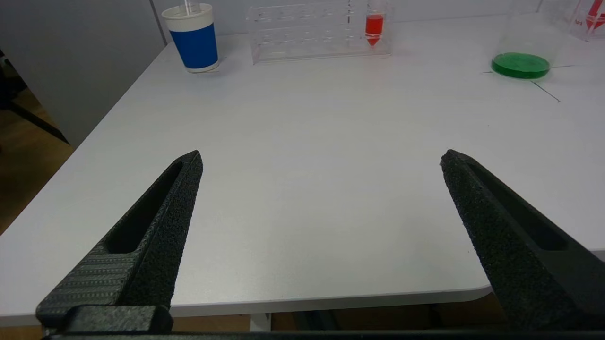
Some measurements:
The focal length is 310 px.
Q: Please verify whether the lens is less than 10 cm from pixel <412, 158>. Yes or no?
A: No.
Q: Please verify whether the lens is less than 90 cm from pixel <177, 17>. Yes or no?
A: Yes.
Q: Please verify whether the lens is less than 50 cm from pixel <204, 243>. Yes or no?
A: Yes.
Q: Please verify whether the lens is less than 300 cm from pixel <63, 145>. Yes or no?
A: Yes.
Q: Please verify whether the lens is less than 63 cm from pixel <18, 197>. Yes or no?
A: No.
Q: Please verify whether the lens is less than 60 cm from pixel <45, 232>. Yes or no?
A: Yes.
